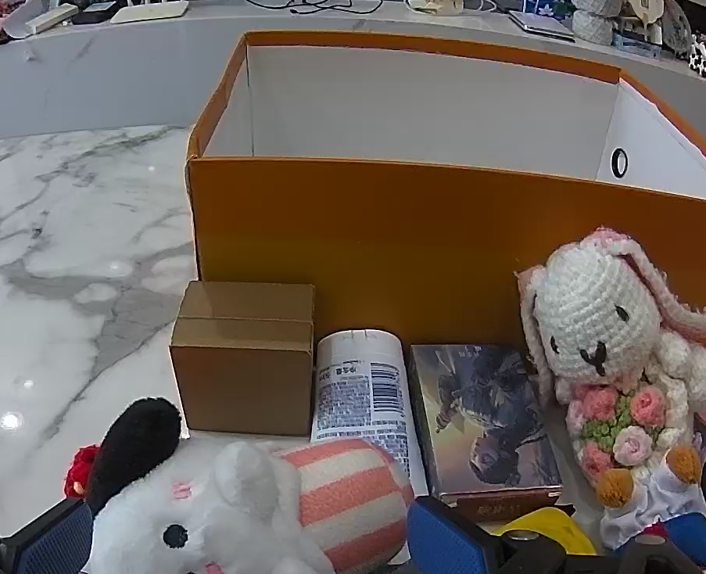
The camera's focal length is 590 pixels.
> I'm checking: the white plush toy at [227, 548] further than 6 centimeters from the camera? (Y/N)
Y
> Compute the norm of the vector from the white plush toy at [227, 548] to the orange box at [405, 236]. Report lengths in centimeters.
14.9 centimeters
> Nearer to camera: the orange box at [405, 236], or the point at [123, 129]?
The orange box at [405, 236]
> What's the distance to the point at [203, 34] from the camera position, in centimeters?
133.9 centimeters
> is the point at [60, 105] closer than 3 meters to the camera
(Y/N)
Y
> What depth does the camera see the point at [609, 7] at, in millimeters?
1346 millimeters
